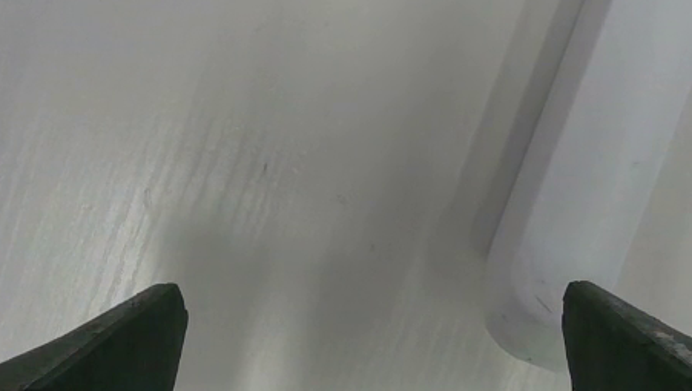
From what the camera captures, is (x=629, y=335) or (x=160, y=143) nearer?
(x=629, y=335)

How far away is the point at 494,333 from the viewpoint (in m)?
0.178

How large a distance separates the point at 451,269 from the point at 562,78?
5.9cm

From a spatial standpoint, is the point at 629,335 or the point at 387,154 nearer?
the point at 629,335

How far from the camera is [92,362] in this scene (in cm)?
10.0

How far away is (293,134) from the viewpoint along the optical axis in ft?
0.587

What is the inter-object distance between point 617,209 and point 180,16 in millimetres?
125

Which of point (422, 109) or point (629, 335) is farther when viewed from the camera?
point (422, 109)

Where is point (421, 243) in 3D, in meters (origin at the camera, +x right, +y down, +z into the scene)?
(0.021, 0.013, 0.181)

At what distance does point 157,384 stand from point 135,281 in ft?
0.172

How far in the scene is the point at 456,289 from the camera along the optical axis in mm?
181

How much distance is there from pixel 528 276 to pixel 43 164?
0.129 metres

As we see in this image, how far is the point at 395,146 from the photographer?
0.180 meters

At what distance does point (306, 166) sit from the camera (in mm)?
179

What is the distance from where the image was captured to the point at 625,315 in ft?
0.378

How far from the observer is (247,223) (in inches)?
7.01

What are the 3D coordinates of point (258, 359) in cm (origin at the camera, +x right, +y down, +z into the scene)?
(-2.3, 4.4, 17.8)

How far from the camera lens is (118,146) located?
0.578 ft

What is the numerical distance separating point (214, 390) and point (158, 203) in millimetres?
52

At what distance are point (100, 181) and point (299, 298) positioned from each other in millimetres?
60

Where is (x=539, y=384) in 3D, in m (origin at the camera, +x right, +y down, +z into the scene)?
(0.054, 0.053, 0.182)
